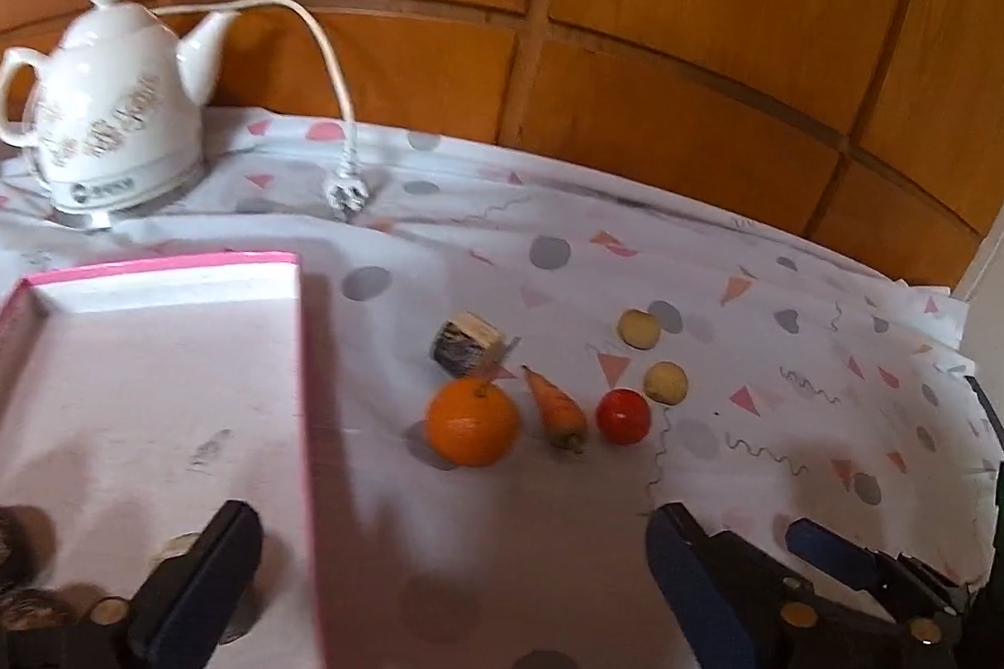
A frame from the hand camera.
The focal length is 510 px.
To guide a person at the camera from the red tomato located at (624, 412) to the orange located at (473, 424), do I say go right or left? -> left
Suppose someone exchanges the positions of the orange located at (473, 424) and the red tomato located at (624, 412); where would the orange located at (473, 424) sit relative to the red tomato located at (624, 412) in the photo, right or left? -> right
